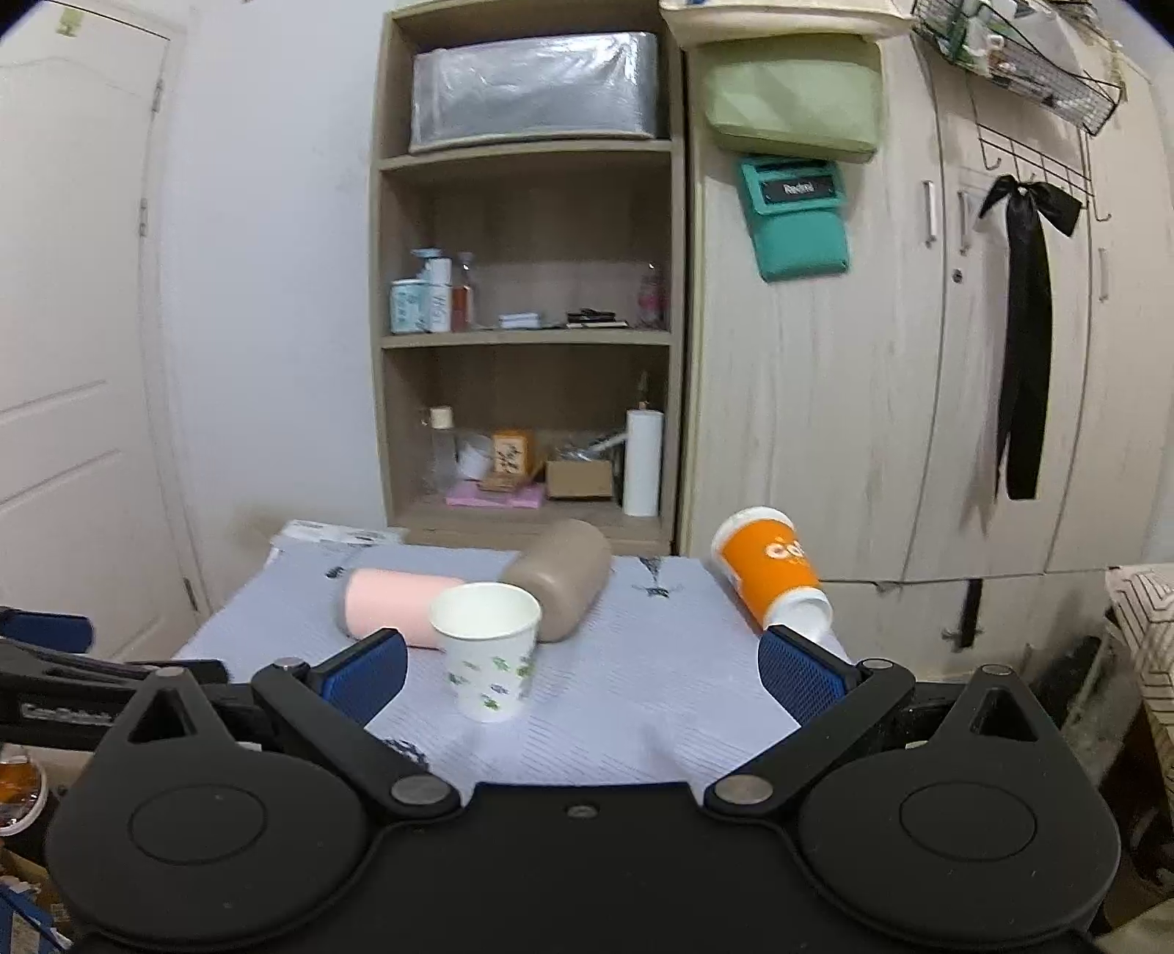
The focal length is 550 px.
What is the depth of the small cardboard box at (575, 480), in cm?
97.7
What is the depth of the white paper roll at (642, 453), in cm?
94.8
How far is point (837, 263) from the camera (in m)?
0.630
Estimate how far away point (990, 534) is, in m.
0.756
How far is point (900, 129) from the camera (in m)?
0.552
